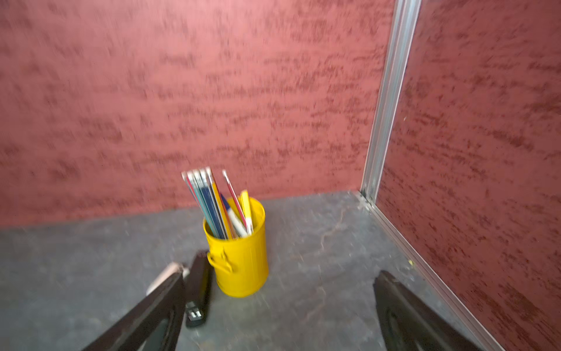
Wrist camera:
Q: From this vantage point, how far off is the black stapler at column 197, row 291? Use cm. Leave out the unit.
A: 28.4
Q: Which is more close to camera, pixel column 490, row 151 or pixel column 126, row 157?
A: pixel column 490, row 151
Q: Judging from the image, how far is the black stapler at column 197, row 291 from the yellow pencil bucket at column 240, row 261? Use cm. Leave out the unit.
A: 7.3
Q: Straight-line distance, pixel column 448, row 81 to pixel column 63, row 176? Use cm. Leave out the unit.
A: 80.8
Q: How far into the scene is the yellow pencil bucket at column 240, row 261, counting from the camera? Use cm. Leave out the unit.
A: 28.9
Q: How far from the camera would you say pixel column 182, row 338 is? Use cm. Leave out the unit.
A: 27.4
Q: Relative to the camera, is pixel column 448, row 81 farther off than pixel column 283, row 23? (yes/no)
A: No.
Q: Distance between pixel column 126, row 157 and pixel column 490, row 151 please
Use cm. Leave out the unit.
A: 68.1
